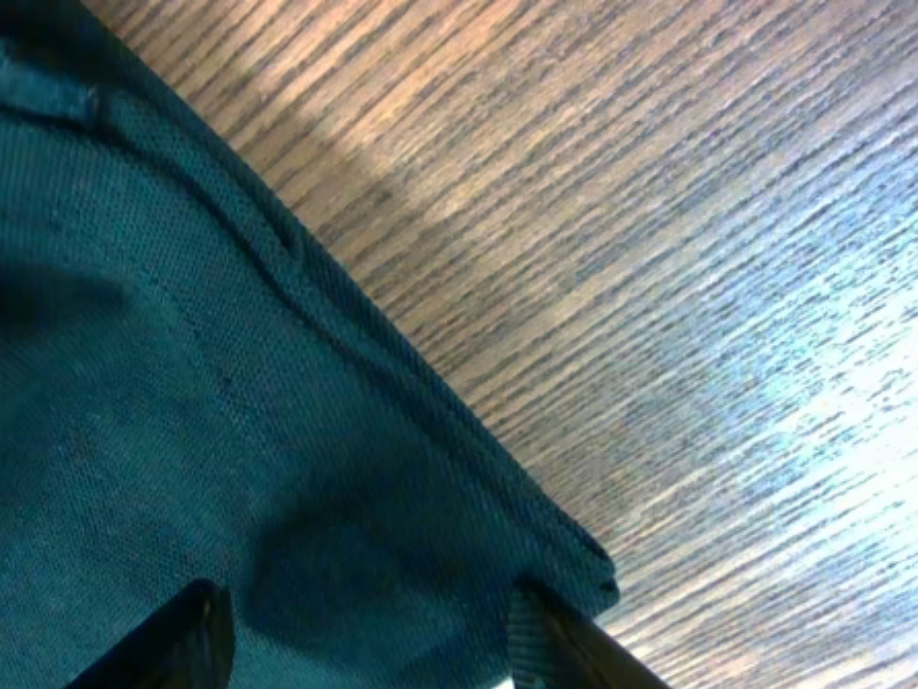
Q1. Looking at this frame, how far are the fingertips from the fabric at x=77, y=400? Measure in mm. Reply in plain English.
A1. 60 mm away.

